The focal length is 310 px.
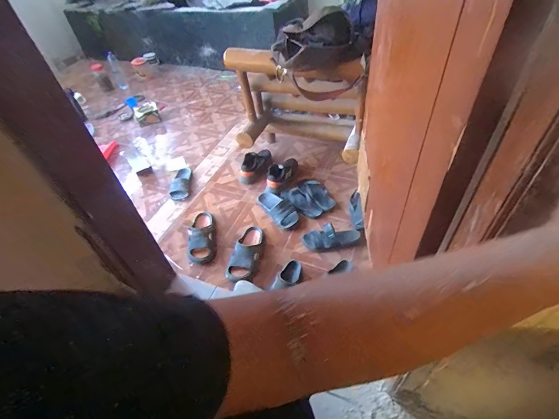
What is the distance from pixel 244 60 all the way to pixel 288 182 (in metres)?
0.67

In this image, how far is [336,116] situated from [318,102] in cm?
14.3

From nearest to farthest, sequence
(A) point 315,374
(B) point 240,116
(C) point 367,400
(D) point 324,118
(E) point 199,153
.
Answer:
(A) point 315,374 < (C) point 367,400 < (D) point 324,118 < (E) point 199,153 < (B) point 240,116

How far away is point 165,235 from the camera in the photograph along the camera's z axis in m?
1.65

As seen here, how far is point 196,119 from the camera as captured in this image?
8.548 feet

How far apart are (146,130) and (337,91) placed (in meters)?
1.65

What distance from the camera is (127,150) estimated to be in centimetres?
239.0

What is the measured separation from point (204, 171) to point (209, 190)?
0.31m

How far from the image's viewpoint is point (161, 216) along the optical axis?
1.83 metres

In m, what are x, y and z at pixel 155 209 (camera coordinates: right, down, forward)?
(-0.750, 0.001, 1.903)

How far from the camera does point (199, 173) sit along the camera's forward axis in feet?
6.86

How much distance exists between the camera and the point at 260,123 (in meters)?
1.85

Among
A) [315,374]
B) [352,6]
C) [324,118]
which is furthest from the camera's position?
[324,118]

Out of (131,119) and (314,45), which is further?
(131,119)

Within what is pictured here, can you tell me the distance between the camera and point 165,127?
97.06 inches

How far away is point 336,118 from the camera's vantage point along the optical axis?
1.80m

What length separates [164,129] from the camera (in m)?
2.47

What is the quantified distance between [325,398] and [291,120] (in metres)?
1.55

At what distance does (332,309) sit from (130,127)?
2.69 m

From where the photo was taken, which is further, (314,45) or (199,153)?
(199,153)

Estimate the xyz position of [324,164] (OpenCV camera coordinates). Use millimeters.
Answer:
(296, -293, 2056)

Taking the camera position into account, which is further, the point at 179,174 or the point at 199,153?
the point at 199,153

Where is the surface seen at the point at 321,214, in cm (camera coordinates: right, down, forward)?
(21.5, 2.8, 161.9)
